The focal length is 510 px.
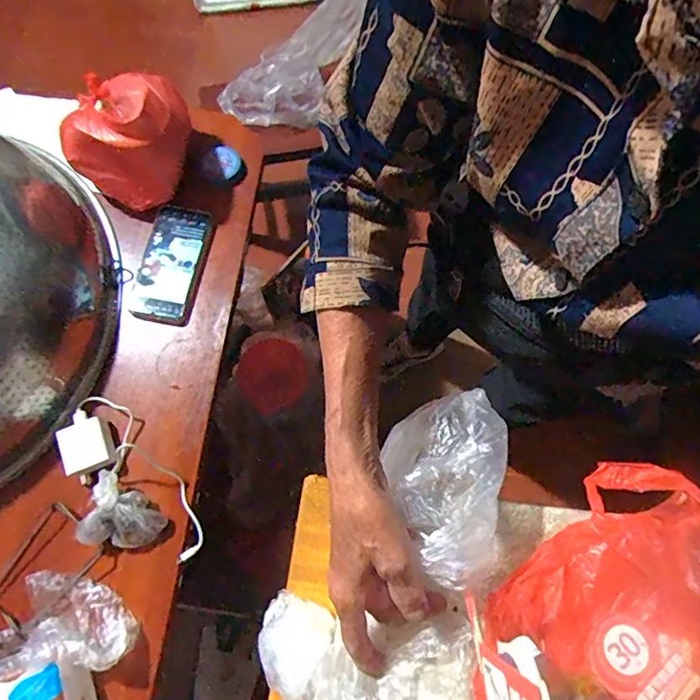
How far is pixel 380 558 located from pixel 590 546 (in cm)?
17.8

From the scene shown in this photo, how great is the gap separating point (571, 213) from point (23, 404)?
62.4 centimetres

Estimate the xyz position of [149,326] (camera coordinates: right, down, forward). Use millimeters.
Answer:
(-268, -31, 681)

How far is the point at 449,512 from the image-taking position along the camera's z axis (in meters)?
0.36

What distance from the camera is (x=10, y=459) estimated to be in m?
0.64

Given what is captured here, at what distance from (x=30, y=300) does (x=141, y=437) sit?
8.28 inches

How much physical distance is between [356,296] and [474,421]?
5.74 inches

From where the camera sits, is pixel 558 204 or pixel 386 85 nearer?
pixel 558 204

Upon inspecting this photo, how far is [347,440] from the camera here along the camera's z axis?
352mm

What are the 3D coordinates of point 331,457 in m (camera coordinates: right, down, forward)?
(-0.012, 0.073, 0.349)

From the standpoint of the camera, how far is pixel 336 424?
35.4 centimetres

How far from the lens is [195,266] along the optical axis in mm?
704

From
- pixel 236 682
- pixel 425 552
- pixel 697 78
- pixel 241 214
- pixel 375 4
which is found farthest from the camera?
pixel 236 682

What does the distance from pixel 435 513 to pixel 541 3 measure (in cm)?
30.2

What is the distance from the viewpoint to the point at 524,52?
0.23 meters

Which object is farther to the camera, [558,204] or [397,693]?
[397,693]

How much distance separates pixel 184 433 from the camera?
64.5 cm

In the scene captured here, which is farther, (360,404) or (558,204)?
(360,404)

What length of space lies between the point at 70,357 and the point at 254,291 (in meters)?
0.74

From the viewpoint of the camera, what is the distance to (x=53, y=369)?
645 mm

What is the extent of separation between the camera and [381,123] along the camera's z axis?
321mm

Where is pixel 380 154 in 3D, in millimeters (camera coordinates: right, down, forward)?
(20, -129, 337)

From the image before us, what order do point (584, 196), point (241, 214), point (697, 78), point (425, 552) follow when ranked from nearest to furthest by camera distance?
point (697, 78)
point (584, 196)
point (425, 552)
point (241, 214)
